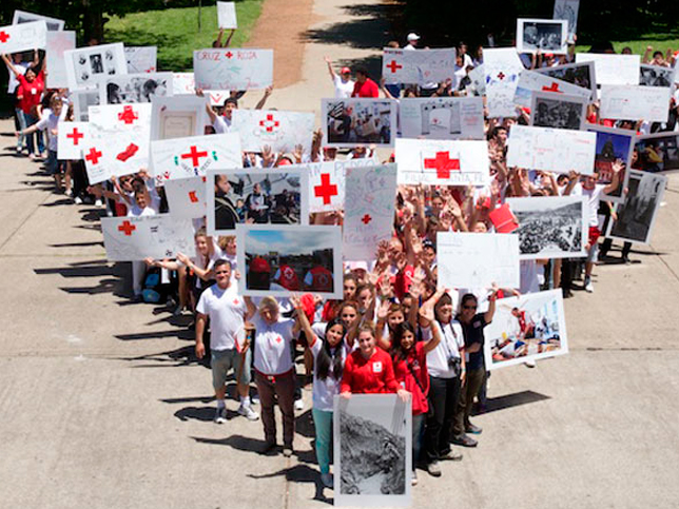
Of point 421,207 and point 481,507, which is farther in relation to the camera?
point 421,207

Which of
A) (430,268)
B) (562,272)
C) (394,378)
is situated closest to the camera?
(394,378)

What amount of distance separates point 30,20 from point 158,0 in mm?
5931

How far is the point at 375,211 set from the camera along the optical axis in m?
10.0

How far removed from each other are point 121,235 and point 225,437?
8.95 feet

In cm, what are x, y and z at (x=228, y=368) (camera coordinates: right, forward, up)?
(-101, 939, -103)

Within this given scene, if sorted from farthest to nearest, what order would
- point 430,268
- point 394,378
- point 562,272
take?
point 562,272 → point 430,268 → point 394,378

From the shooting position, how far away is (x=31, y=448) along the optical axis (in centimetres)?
899

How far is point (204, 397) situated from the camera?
998 centimetres

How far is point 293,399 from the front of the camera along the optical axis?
29.1 feet

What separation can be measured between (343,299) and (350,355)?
1152mm

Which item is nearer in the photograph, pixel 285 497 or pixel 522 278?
pixel 285 497

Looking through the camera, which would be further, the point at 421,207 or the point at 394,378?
the point at 421,207

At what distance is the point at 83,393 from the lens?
10.0 metres

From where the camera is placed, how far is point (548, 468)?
8725 mm

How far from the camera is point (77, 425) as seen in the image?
939cm

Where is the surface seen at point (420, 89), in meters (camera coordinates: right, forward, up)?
(1.44, 18.44, 2.95)

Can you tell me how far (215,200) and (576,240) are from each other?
362 centimetres

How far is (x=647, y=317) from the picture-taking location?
11.9 metres

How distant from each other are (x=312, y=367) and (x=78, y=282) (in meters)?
5.33

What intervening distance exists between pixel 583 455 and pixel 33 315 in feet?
21.2

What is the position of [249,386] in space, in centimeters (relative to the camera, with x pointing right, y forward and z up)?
(-86, 987, -126)

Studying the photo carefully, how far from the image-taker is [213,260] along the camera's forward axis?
10525mm
